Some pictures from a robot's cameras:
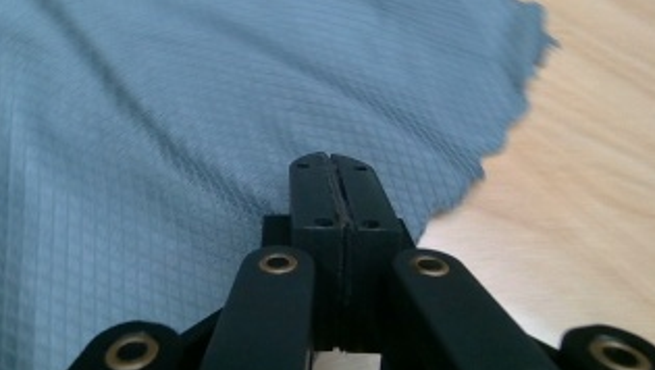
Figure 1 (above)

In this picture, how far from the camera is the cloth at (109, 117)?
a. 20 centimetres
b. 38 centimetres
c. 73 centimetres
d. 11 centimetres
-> d. 11 centimetres
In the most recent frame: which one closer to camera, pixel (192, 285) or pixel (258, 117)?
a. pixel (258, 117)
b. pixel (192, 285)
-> b. pixel (192, 285)
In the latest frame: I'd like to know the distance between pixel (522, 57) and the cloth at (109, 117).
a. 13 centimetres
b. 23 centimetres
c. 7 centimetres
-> a. 13 centimetres
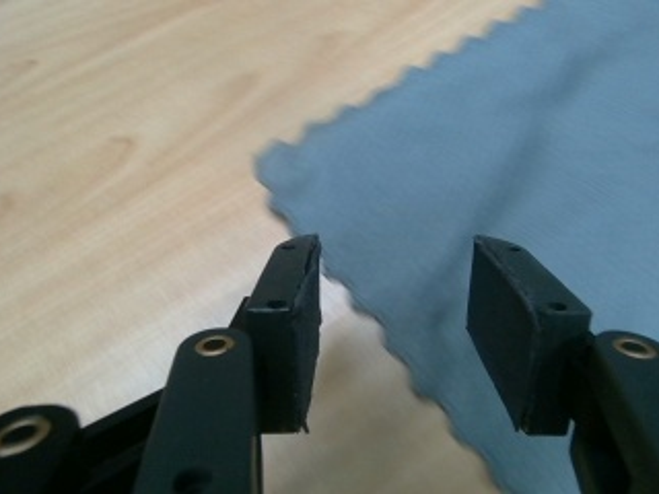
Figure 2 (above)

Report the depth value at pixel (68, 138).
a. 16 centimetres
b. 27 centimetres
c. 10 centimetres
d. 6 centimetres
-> a. 16 centimetres
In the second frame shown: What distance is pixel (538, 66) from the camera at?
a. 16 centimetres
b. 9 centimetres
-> a. 16 centimetres
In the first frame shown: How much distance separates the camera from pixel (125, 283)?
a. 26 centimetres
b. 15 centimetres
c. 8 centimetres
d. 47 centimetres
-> c. 8 centimetres
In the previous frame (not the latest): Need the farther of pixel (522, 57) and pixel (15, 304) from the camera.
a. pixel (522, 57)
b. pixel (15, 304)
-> a. pixel (522, 57)
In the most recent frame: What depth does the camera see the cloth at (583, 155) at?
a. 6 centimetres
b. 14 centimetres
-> b. 14 centimetres
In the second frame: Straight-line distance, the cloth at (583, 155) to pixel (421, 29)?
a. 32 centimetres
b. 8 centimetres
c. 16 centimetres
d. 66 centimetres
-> b. 8 centimetres
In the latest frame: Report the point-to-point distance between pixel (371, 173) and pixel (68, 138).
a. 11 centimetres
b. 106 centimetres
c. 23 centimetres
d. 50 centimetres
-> a. 11 centimetres
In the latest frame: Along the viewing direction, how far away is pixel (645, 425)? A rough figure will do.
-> 5 centimetres
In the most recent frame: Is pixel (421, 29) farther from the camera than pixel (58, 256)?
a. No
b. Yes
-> b. Yes
